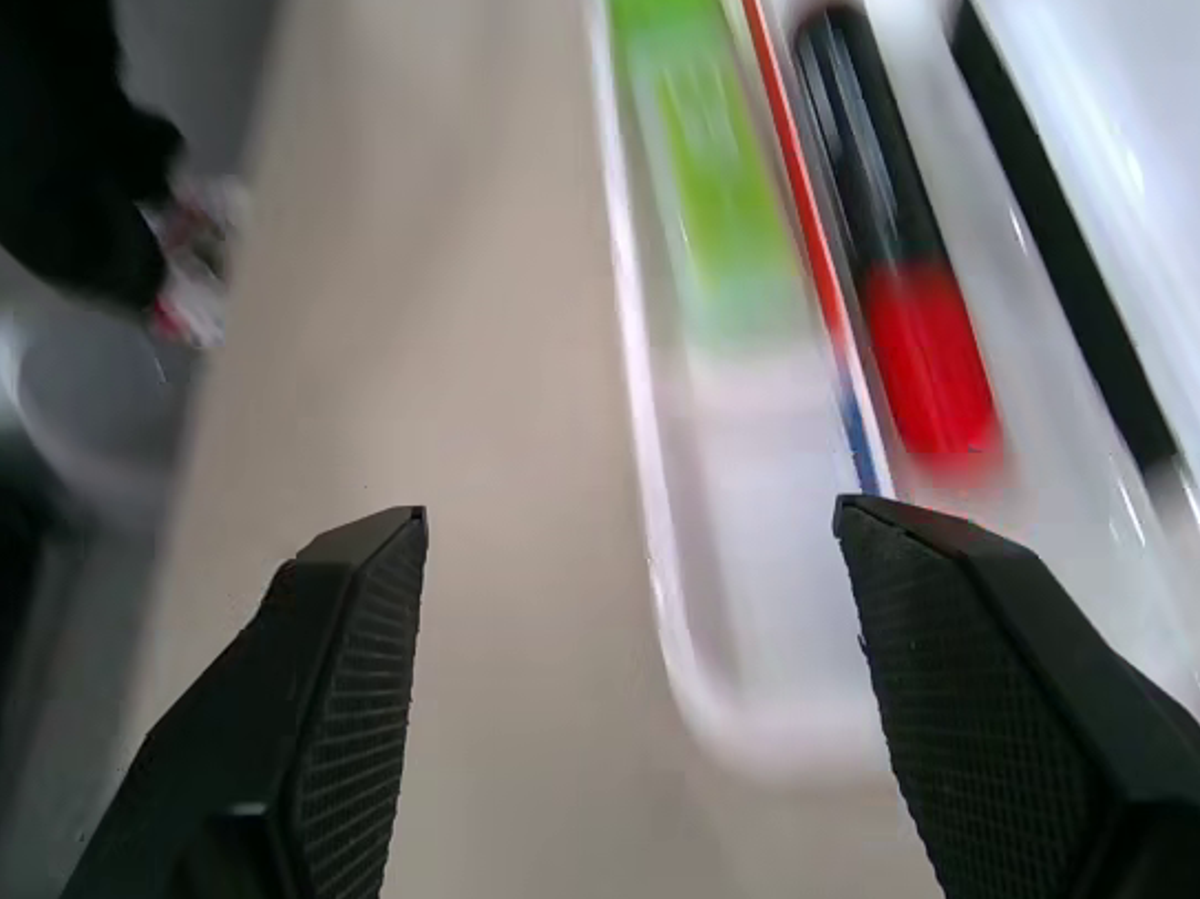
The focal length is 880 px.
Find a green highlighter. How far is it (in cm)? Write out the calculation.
Pixel: (743, 303)
Opposite edges: (648, 163), (753, 135)
Apparent size = sqrt((753 - 648)^2 + (163 - 135)^2) = 109 px
Real size: about 2.3 cm
Depth = focal length * real size / apparent size = 880 * 2.3 / 109 = 18.6 cm
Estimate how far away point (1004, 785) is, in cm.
6.7
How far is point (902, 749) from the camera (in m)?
0.09
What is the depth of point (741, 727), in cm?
13.5
